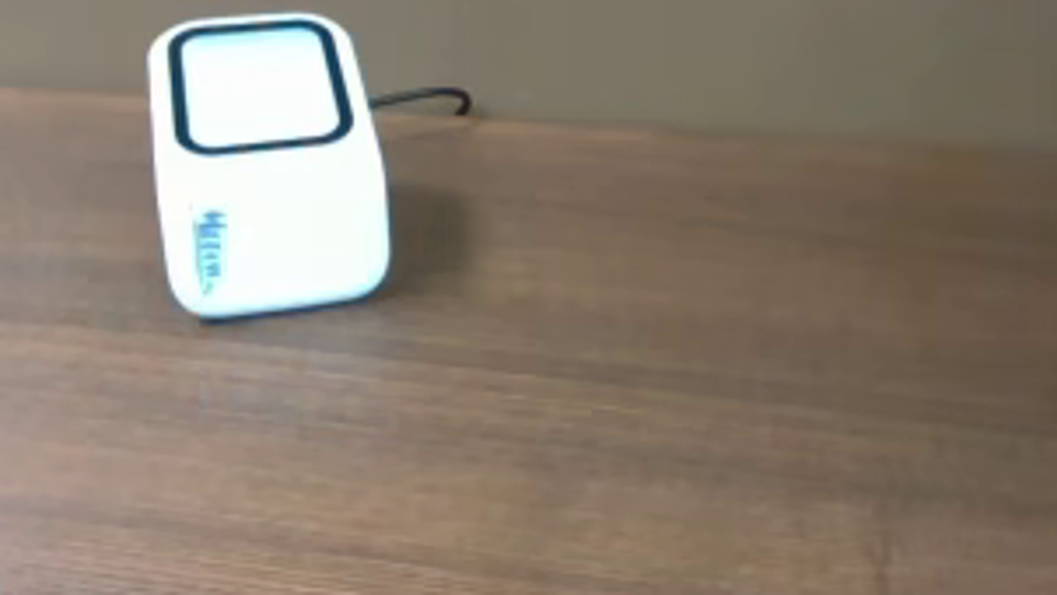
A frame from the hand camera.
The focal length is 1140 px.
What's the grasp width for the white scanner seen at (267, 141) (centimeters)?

roughly 8.8 cm

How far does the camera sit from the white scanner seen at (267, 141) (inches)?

That's 18.2 in.

